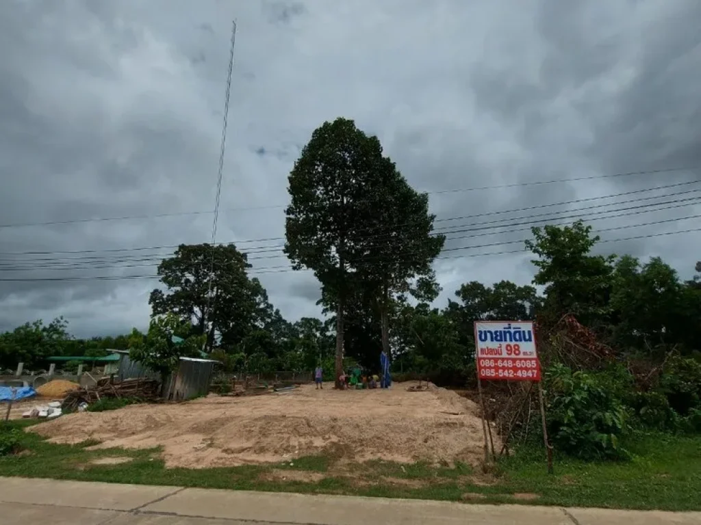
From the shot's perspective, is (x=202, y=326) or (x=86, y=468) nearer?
(x=86, y=468)

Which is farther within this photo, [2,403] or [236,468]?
[2,403]

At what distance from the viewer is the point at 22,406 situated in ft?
69.0

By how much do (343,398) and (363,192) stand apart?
14.1m

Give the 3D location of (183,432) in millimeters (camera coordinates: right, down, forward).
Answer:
(-4454, 4546, 12617)

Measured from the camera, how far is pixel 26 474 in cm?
859

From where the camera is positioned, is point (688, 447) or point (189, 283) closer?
point (688, 447)

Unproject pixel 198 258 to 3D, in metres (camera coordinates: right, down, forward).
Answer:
(-17.19, -0.50, 53.28)

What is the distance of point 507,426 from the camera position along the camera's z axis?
1106 cm

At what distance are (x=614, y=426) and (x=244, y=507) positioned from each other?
25.9 feet

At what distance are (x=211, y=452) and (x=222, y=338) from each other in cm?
4736

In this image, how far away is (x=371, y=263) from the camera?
31.0 meters

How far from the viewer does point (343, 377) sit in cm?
3122

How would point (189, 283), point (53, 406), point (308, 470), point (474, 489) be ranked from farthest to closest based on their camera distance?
point (189, 283) → point (53, 406) → point (308, 470) → point (474, 489)

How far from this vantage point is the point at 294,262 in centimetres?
3183

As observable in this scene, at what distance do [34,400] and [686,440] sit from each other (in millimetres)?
27124

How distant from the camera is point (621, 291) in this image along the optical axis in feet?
120

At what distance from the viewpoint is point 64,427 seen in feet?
46.7

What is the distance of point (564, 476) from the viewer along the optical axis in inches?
321

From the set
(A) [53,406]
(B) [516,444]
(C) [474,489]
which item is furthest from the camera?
(A) [53,406]

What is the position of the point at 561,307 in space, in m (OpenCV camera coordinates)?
(11.71, 2.53, 26.27)

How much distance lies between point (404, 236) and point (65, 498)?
26.0m

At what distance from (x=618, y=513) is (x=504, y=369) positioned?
302cm
